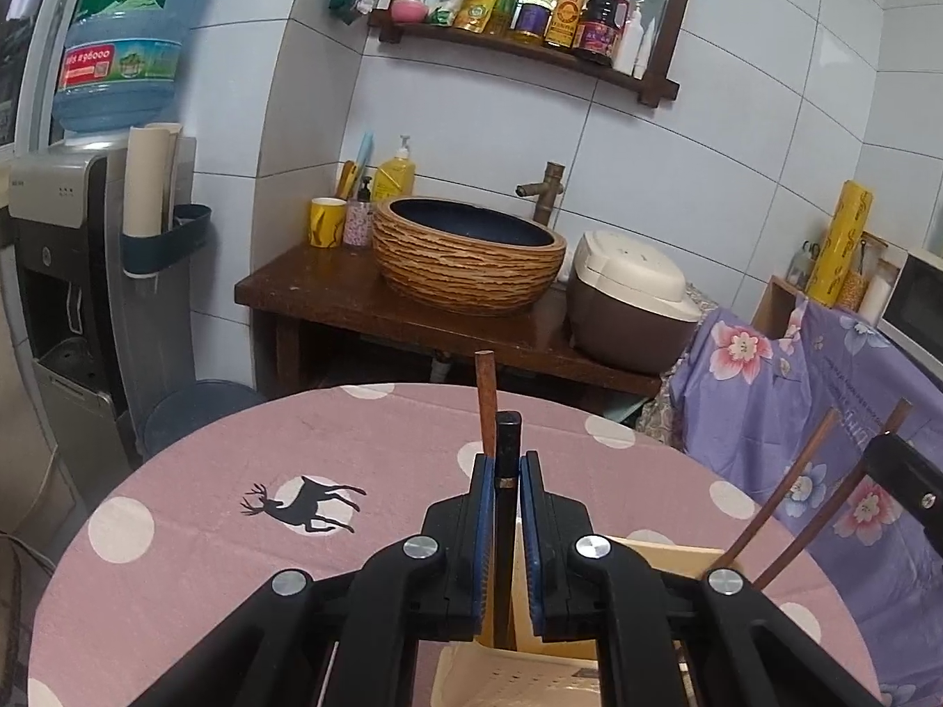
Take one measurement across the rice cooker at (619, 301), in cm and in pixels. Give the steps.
Physical span ≈ 23.5 cm
Opposite edges: (567, 288), (699, 321)
Span in the image = √((699 - 567)² + (321 - 288)²) = 136 px
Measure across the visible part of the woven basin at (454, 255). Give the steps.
Physical span ≈ 33.8 cm
Opposite edges: (373, 238), (553, 279)
Span in the image = √((553 - 373)² + (279 - 238)²) = 185 px
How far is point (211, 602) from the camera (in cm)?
21.6
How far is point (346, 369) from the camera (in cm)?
91.4
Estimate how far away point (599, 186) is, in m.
1.022
